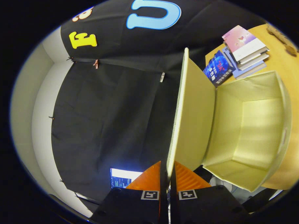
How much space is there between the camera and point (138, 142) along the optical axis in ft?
3.04

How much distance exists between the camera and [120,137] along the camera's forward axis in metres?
0.92

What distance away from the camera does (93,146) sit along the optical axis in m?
0.87

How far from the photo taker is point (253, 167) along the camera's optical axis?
0.558 feet

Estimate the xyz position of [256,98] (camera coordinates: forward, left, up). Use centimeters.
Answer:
(21.7, -34.0, 6.3)

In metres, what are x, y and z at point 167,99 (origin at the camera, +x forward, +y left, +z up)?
(1.002, -0.164, 0.133)

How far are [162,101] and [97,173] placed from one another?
41.97 inches

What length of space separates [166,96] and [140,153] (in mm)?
652

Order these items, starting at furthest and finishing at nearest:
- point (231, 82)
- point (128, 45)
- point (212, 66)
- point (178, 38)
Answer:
1. point (128, 45)
2. point (178, 38)
3. point (212, 66)
4. point (231, 82)

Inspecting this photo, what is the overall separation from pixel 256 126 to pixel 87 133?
1169 millimetres

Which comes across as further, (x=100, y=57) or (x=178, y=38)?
(x=100, y=57)

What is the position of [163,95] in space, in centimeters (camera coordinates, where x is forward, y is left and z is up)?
(100.4, -12.7, 17.6)

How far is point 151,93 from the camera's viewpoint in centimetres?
99.8

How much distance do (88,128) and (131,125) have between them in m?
0.44

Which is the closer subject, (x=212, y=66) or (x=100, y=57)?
(x=212, y=66)

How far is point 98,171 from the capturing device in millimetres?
833

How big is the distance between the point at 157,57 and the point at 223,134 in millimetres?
886

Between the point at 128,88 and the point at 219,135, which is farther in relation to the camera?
the point at 128,88

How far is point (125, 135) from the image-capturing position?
92.5 cm

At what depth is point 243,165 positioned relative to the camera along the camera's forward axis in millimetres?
207

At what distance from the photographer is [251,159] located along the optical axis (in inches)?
7.50

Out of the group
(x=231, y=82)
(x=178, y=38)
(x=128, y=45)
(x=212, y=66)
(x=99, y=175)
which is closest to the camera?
(x=231, y=82)

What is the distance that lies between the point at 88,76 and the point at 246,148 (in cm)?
136.1
